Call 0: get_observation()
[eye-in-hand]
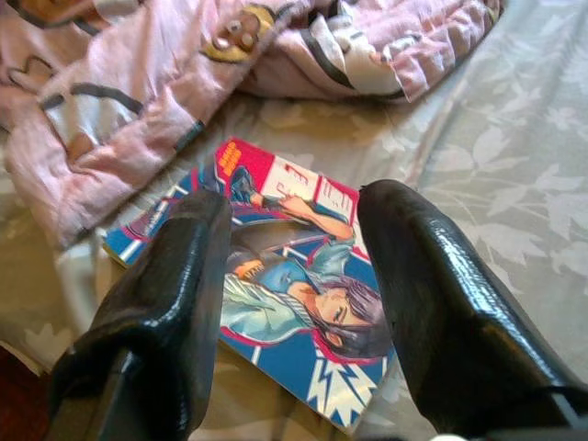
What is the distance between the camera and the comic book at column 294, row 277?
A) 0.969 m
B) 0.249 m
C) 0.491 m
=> B)
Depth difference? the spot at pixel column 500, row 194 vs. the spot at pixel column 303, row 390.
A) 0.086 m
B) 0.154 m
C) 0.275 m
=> A)
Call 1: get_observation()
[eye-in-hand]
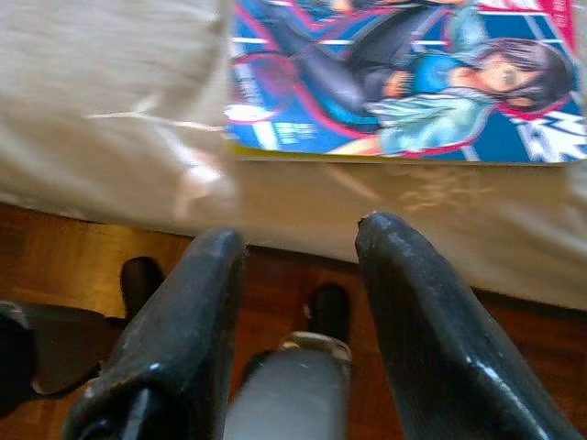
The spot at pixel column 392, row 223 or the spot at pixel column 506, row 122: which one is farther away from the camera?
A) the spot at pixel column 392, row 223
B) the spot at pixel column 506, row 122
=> B)
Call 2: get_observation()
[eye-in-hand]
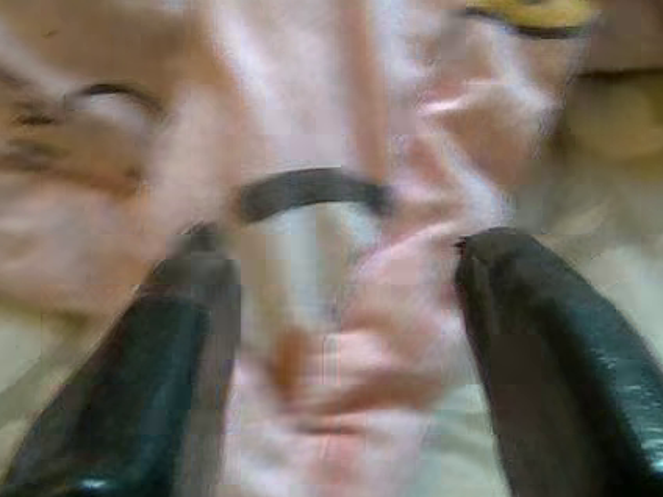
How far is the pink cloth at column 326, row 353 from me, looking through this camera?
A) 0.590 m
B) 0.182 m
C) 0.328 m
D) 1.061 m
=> B)
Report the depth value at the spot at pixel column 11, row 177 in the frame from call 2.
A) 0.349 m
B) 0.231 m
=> B)
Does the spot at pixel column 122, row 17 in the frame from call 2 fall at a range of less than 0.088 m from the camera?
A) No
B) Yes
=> A)
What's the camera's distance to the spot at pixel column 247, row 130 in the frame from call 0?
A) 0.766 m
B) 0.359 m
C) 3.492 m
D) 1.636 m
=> B)
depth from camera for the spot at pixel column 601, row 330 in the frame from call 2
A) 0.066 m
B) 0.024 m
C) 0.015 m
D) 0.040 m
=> A)
